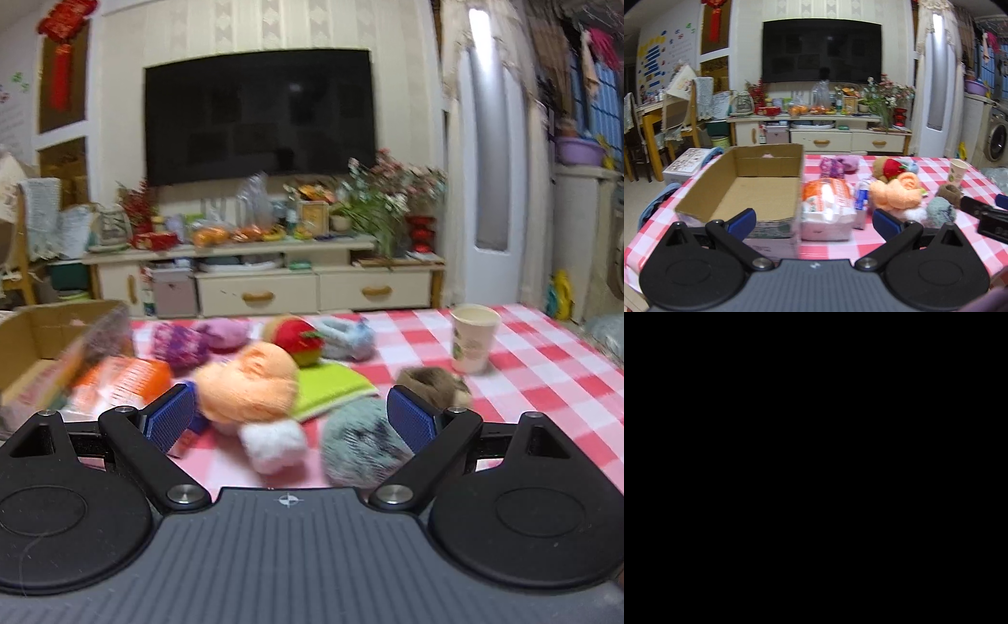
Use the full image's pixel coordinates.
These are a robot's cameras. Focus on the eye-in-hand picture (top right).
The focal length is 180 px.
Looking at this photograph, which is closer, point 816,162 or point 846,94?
point 816,162

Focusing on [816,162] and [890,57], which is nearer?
[816,162]

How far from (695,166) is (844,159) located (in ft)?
1.815

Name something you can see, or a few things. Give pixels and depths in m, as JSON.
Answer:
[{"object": "pink-and-white checked tablecloth", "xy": [868, 241], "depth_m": 0.300}]

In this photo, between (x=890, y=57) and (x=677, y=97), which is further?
(x=890, y=57)

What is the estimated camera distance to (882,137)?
1.509 m

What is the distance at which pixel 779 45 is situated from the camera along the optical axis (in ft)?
4.508

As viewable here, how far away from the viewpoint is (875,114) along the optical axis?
5.079ft

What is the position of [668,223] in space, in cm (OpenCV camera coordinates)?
(-34.2, 12.9, 29.6)

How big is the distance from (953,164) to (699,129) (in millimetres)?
1859

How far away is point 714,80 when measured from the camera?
159.5cm

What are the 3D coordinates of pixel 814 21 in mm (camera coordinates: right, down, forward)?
(-4, -1378, 1271)

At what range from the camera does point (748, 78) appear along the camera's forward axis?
1555 millimetres

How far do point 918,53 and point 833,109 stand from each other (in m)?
1.035

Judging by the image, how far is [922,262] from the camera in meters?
0.052

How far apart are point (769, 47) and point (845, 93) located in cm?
87.4

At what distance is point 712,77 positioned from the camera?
1.573 metres

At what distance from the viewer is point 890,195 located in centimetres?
31.1
